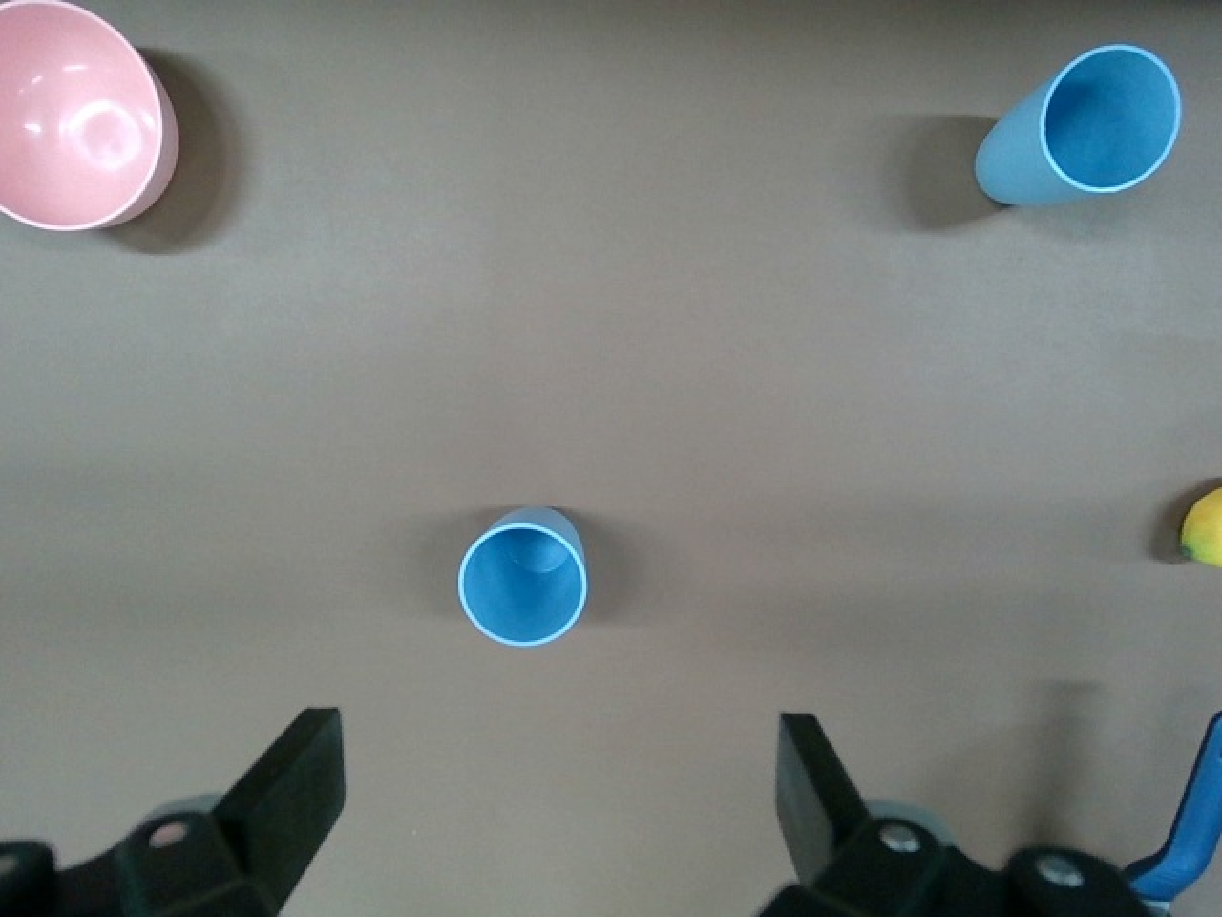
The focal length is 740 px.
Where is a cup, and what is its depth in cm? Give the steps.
Pixel: (1096, 128)
Edge pixels: (1040, 86), (1123, 188)
Span in the image = √((1123 - 1040)² + (188 - 86)²) = 132 px
True span ≈ 7.7 cm
Depth = focal length × true span / span in the image = 740 × 7.7 / 132 = 43.2 cm
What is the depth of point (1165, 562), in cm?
55.1
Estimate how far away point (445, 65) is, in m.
0.498
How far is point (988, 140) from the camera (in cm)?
48.4
